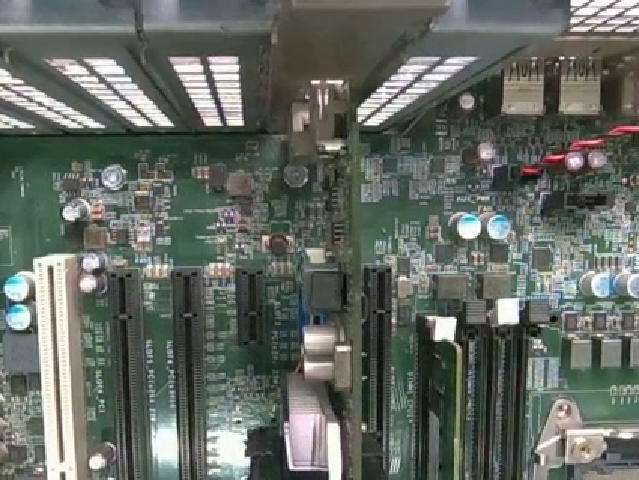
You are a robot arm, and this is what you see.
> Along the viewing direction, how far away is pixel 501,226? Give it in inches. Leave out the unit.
7.8
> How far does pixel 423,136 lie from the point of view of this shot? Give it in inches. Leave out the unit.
7.8
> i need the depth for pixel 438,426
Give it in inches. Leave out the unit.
7.2
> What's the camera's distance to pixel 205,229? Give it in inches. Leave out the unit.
7.6
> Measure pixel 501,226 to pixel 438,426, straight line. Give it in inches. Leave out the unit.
2.7
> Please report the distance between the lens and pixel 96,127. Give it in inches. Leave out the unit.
6.7
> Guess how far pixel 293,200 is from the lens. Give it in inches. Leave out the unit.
7.7
